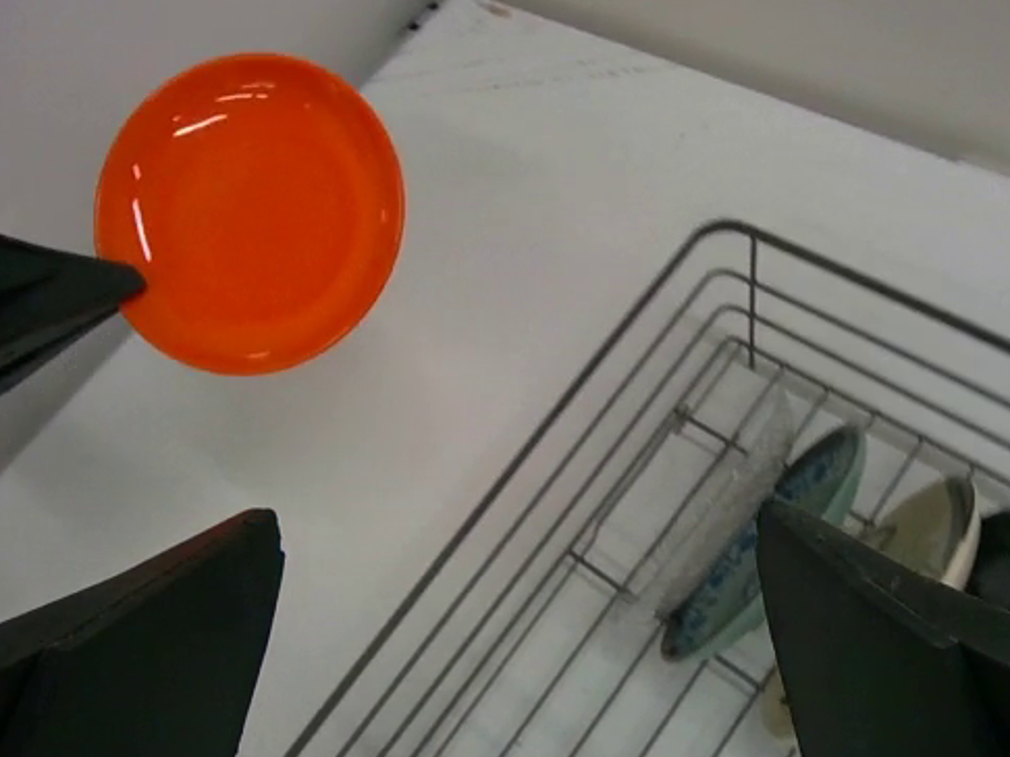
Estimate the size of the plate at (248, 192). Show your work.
Real size ≈ 15.1 cm
Opposite edges: (249, 55), (249, 373)
Size in the image = 373 - 55 = 318 px
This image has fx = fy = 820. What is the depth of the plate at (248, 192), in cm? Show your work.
Depth = focal length × real size / size in the image = 820 × 15.1 / 318 = 38.9 cm
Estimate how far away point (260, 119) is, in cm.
38.9
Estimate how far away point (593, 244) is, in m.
0.606
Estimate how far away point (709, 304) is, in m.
0.563
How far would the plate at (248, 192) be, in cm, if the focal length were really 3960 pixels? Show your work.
Depth = focal length × real size / size in the image = 3960 × 15.1 / 318 = 188.0 cm
